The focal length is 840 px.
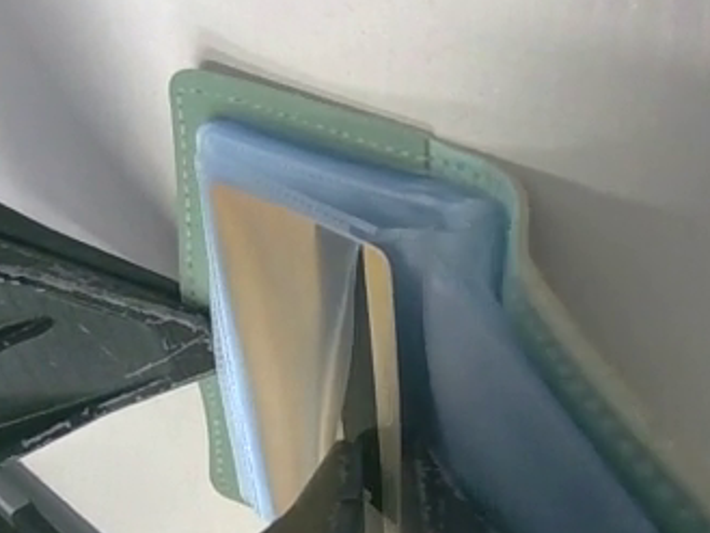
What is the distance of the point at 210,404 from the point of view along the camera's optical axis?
203 millimetres

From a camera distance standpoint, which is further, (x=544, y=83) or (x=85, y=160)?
(x=85, y=160)

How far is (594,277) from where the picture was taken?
0.401 ft

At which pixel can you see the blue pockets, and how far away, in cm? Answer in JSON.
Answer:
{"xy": [510, 400], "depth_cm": 11.8}

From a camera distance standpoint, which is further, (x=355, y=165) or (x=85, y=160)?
(x=85, y=160)

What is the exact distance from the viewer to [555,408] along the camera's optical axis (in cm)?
11.7

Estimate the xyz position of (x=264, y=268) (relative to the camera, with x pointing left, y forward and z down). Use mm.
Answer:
(17, 159, 0)

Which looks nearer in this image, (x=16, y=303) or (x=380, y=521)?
(x=380, y=521)

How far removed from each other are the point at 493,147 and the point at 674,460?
0.178 feet

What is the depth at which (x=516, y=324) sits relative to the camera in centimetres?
12.2

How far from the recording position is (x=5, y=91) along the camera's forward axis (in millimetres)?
222

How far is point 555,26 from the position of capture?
4.54 inches

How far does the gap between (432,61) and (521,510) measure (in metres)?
0.07

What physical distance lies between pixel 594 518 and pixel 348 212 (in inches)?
2.36

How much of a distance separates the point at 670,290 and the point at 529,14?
1.68 inches

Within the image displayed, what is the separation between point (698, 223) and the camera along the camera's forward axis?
110 mm

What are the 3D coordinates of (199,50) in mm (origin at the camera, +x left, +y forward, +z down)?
(29, 167, -41)

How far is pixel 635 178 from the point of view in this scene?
114mm

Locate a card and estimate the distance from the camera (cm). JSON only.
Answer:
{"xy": [378, 335], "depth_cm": 12.8}
